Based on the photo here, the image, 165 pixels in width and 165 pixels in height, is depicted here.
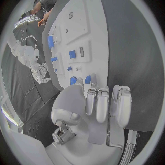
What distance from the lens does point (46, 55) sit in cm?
40.6

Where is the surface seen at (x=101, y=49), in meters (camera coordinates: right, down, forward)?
(0.046, -0.069, 0.103)

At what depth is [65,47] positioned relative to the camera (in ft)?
0.574

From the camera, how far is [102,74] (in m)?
0.127

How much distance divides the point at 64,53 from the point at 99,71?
0.177 metres

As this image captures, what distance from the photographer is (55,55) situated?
0.758 feet

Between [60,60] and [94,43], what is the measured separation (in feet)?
0.630

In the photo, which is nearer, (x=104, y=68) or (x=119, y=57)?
(x=119, y=57)

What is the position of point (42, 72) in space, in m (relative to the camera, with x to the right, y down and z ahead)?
(-0.252, -0.050, 0.217)

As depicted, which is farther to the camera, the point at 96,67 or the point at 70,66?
the point at 70,66

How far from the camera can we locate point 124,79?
0.317 ft

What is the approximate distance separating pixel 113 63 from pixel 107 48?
34mm

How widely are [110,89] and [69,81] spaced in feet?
0.689

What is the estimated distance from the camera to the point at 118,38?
7.1cm

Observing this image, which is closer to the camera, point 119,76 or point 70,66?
point 119,76

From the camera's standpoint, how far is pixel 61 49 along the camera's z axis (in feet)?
0.643

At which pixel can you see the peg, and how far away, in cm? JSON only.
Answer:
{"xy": [88, 79], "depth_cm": 15.0}

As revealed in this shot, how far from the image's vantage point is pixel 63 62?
0.225m
